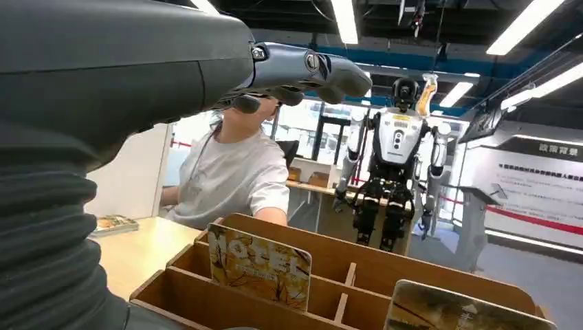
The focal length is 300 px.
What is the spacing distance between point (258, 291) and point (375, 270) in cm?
6.8

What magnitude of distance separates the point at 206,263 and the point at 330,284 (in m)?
0.07

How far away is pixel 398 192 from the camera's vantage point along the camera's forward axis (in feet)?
6.37

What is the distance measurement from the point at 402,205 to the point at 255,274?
6.450 ft

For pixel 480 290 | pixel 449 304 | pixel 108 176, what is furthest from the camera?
pixel 108 176

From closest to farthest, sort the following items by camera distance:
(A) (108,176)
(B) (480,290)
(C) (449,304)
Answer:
(C) (449,304), (B) (480,290), (A) (108,176)

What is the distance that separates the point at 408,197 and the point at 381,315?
1936 mm

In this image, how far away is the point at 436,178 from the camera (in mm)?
1868

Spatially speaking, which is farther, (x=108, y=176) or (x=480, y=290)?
(x=108, y=176)

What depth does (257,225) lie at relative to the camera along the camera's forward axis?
183mm

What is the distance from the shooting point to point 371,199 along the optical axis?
1992mm

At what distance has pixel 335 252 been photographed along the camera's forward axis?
6.74 inches

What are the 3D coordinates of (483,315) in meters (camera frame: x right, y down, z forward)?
(0.070, 0.053, 0.107)

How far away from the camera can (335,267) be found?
0.562 feet

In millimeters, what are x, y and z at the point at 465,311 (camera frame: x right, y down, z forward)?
(64, 53, 109)

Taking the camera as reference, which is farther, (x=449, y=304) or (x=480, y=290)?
(x=480, y=290)

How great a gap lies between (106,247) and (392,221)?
1.81 m

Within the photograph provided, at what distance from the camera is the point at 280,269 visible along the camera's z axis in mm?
128

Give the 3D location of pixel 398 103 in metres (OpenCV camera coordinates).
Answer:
(0.720, -0.424, 1.982)

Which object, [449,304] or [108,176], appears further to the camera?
[108,176]

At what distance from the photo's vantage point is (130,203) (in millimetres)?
583

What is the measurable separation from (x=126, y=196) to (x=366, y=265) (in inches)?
21.25

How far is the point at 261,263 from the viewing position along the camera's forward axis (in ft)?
0.43
